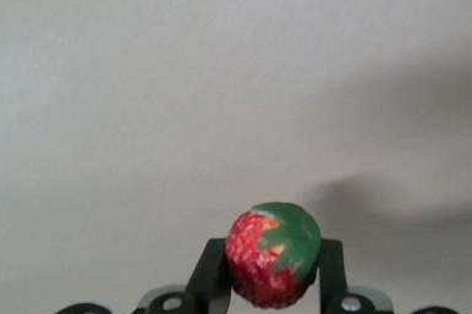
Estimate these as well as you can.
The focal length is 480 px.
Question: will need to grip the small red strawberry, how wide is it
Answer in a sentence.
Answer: The small red strawberry measures 2.8 cm across.

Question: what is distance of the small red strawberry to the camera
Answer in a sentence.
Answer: Measured from the camera, the small red strawberry is 14.3 cm away.

